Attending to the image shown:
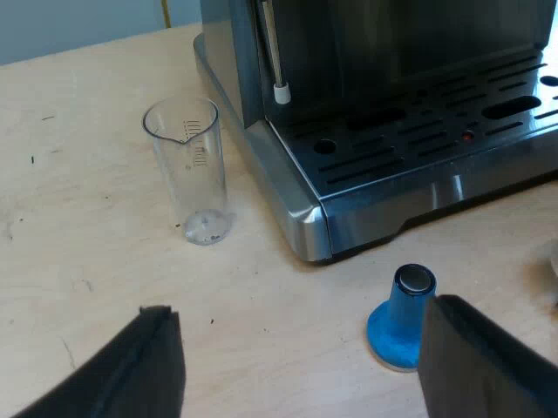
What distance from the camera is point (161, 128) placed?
38.3cm

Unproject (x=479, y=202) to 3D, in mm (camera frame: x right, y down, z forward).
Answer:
(167, -17, 460)

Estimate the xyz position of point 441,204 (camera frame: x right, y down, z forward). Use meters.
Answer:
(0.123, -0.014, 0.420)

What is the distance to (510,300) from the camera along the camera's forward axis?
0.390 m

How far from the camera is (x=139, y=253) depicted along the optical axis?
0.438 m

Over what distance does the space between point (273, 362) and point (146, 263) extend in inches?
5.49

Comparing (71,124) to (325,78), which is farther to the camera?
(71,124)

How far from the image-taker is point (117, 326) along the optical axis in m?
0.390

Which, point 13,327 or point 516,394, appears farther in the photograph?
point 13,327

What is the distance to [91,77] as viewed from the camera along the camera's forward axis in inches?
24.91

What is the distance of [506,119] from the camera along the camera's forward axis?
1.460 ft

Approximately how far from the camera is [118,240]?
17.67 inches

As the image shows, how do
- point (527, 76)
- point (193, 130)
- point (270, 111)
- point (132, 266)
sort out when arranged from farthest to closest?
point (527, 76)
point (270, 111)
point (132, 266)
point (193, 130)

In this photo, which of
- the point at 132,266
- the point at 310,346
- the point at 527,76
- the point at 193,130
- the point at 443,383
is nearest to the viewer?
the point at 443,383

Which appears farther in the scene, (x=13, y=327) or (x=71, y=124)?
(x=71, y=124)

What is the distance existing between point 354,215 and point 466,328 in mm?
296

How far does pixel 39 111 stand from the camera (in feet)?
1.927

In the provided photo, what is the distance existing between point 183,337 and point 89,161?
235 millimetres

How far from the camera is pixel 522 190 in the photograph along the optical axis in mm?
467

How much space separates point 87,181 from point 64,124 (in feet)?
0.343

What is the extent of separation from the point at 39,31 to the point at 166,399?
2.779 feet

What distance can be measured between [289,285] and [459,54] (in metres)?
0.276

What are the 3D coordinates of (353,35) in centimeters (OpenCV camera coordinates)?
(5.6, -15.6, 44.2)
